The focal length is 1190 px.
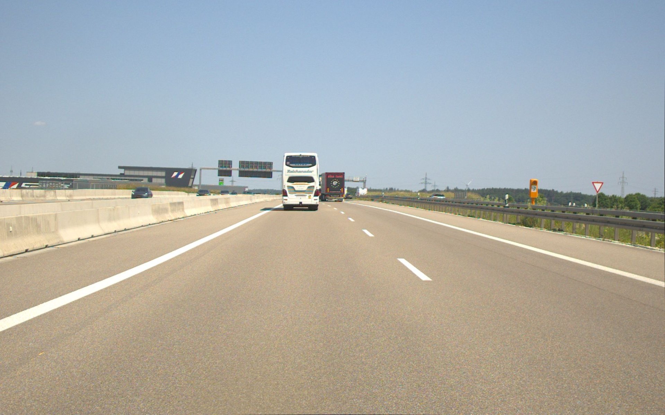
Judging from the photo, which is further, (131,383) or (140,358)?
(140,358)

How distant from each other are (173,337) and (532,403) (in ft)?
14.8

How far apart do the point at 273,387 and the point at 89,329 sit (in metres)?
4.18

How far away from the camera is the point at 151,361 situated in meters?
10.4

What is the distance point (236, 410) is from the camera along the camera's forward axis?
8208mm

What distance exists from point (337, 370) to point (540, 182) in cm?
4479

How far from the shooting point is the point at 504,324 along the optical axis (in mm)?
13475

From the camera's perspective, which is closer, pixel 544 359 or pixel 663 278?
pixel 544 359

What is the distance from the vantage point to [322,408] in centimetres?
824

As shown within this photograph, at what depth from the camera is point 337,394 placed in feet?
29.0

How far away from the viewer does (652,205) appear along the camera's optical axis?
36447 mm

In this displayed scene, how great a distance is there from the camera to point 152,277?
19.9m

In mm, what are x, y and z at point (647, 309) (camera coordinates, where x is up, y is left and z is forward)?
(-1365, -4099, 15330)

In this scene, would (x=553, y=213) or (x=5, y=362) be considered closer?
(x=5, y=362)

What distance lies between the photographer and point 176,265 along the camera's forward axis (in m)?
23.1

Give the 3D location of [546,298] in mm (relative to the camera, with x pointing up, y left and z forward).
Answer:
(-1333, -3054, 16747)

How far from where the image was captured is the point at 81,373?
32.1ft

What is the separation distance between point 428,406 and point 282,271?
1323cm

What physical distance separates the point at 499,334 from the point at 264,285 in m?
6.51

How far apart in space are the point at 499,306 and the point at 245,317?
351cm

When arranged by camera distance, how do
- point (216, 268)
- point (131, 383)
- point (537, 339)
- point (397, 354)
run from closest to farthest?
point (131, 383) < point (397, 354) < point (537, 339) < point (216, 268)

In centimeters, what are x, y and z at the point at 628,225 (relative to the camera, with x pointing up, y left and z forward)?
(-66, -899, 3580)

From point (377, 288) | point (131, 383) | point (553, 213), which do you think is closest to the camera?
point (131, 383)
